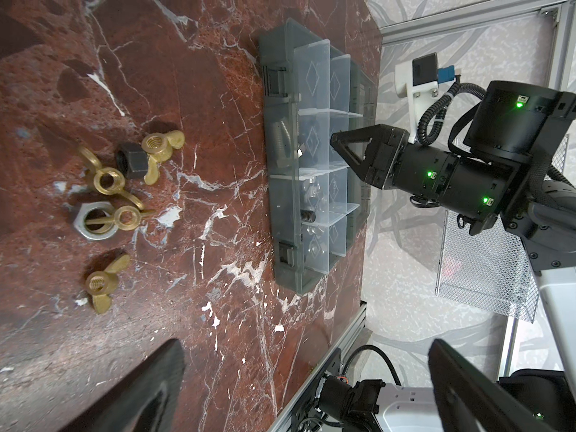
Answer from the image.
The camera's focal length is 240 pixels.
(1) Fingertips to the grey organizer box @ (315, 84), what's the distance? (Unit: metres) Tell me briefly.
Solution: Approximately 0.293 m.
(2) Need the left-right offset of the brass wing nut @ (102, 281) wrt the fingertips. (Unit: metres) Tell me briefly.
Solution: 0.142 m to the left, roughly.
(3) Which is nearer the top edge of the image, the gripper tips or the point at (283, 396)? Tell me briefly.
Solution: The gripper tips are closer to the top edge than the point at (283, 396).
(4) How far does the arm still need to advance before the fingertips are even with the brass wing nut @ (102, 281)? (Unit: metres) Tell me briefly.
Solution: Around 0.068 m forward.
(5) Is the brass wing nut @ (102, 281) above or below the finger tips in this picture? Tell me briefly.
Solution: The brass wing nut @ (102, 281) appears above the finger tips in the picture.
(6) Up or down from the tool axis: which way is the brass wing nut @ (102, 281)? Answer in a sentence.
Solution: It's down in the gripper's frame.
